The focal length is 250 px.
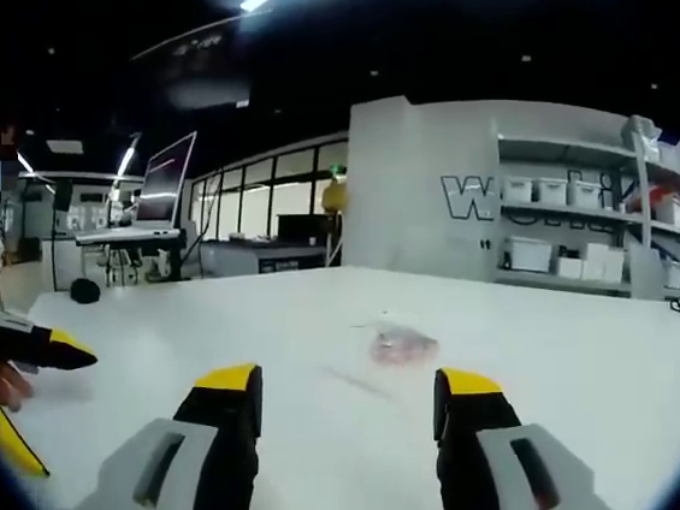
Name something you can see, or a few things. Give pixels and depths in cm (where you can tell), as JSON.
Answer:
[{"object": "resealable bag", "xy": [403, 344], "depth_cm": 28.8}, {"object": "white table", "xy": [614, 365]}]

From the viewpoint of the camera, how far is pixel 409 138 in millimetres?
2631

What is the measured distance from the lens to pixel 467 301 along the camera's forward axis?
0.58 metres

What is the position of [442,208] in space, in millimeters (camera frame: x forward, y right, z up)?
(2519, 1087, 491)

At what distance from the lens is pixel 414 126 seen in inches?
102.23

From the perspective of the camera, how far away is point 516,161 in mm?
2018

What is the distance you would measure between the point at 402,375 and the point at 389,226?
2.63 m

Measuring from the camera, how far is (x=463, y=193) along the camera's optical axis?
2393 millimetres

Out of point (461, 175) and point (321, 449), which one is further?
point (461, 175)

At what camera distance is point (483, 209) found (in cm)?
230.2

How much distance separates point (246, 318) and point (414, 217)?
99.28 inches

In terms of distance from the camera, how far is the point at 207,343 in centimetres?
27.7

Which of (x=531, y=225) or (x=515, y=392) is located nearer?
(x=515, y=392)

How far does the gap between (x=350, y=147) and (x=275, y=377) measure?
10.150 ft

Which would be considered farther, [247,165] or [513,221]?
[247,165]

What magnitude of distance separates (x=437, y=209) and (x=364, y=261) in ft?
3.35

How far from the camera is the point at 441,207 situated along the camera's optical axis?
2.52 metres

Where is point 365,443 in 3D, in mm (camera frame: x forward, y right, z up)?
(143, 18, -134)
